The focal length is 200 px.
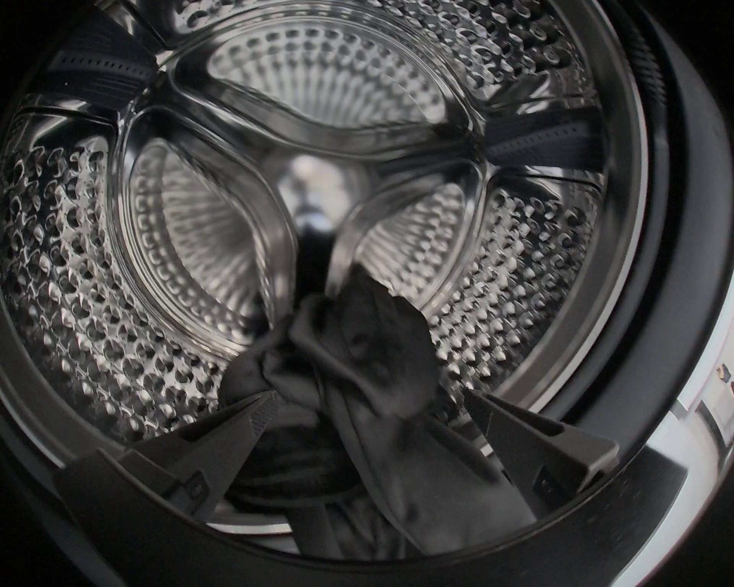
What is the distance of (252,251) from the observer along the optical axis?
0.628ft

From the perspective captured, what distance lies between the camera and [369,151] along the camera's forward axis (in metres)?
0.178

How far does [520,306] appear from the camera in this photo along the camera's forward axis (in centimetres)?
20.1

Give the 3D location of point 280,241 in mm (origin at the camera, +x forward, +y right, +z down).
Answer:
(185, -86, -51)

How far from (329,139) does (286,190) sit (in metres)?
0.065

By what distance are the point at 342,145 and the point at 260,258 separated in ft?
0.468

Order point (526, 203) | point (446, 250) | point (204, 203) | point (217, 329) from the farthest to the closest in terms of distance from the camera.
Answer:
point (446, 250)
point (217, 329)
point (526, 203)
point (204, 203)

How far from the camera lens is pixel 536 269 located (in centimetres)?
19.0

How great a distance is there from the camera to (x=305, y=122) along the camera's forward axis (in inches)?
5.86

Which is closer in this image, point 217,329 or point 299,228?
point 299,228

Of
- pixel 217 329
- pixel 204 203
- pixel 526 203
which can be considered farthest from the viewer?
pixel 217 329

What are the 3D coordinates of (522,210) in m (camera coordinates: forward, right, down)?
(0.202, 0.198, -0.105)

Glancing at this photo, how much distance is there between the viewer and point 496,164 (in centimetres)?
20.4

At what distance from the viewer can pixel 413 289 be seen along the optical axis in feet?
1.054

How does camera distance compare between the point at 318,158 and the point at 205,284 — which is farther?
the point at 205,284

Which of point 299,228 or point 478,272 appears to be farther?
point 478,272

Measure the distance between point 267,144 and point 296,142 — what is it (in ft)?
0.090

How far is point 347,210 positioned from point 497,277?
0.211m

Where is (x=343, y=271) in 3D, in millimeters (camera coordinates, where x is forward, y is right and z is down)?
(222, -26, -24)

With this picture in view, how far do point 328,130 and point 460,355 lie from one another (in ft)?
0.989

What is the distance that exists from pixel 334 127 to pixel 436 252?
0.227 meters

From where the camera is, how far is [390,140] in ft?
0.599

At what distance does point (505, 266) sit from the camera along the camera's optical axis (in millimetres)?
229
